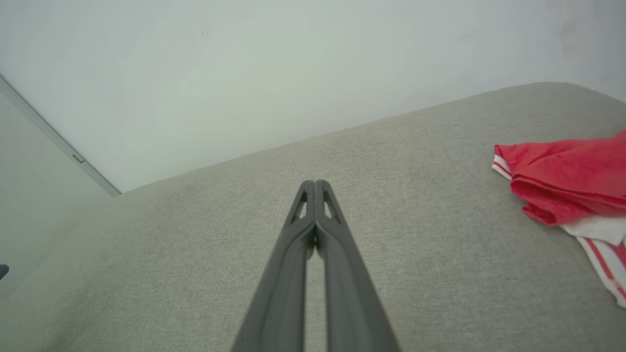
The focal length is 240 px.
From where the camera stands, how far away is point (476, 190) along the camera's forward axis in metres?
0.25

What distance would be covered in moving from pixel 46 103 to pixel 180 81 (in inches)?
19.83

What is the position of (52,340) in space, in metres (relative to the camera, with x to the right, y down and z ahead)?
(-0.331, 0.214, 0.280)

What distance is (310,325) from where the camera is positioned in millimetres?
200

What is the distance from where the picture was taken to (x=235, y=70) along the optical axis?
59.5cm

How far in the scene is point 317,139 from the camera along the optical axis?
48.5 cm

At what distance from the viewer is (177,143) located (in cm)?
75.2

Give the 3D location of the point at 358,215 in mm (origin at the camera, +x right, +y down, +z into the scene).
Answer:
(53, 47, 269)

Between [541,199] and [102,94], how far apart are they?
973 millimetres

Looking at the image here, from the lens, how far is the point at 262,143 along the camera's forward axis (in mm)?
711

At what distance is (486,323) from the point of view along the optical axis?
0.16m

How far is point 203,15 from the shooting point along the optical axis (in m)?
0.53

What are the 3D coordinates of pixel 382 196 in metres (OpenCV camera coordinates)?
(0.083, 0.027, 0.281)

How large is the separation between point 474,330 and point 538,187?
13.3cm

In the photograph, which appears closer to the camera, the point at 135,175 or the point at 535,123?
the point at 535,123

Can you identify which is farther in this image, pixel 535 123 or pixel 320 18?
pixel 320 18

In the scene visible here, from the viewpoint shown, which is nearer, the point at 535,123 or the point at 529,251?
the point at 529,251

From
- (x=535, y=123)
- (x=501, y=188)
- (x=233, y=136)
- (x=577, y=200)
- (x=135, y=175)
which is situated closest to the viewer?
(x=577, y=200)

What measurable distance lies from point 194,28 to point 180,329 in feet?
1.99

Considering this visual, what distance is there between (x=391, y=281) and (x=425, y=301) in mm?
29

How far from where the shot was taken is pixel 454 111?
0.39m

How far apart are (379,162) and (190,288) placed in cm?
28.4

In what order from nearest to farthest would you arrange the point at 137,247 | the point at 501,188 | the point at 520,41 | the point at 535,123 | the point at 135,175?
1. the point at 501,188
2. the point at 535,123
3. the point at 137,247
4. the point at 520,41
5. the point at 135,175
